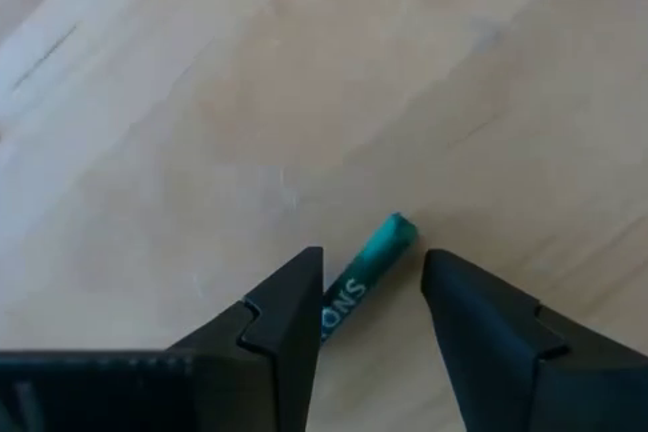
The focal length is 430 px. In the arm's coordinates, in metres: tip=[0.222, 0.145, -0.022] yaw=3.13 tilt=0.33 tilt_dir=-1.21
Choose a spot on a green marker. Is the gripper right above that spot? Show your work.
Green marker: pixel (370, 270)
Going straight down, the gripper lands at: (385, 270)
Gap right in the picture ~ -0.003 m
Gap up in the picture ~ 0.002 m
Picture right, in the arm's axes = (cos(yaw), sin(yaw)) = (cos(3.13), sin(3.13)) = (-1.000, 0.012)
Picture up, in the arm's axes = (-sin(yaw), cos(yaw)) = (-0.012, -1.000)
Move = gap right * picture right + gap up * picture up = -0.003 * (-1.000, 0.012) + 0.002 * (-0.012, -1.000) = (0.003, -0.002) m
Target = tip + move = (0.222, 0.145) + (0.003, -0.002) = (0.225, 0.143) m
Distance to move = sqrt(0.003**2 + (-0.002)**2) = 0.004 m
Lined up (within 0.02 m)? 0.004 < 0.02, so yes
